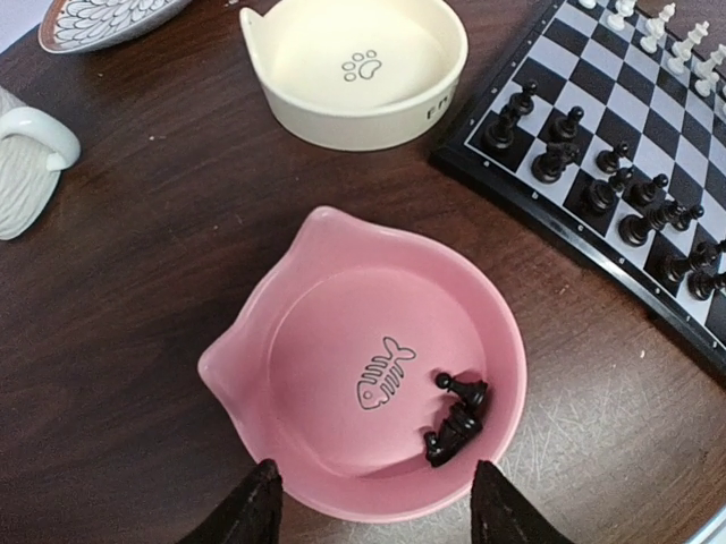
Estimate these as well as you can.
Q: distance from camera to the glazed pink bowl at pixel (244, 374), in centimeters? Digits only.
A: 15.7
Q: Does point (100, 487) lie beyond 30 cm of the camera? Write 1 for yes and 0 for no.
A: 0
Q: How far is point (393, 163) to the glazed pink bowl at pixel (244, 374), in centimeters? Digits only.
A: 14.0
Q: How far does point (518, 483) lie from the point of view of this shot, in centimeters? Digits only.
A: 17.8
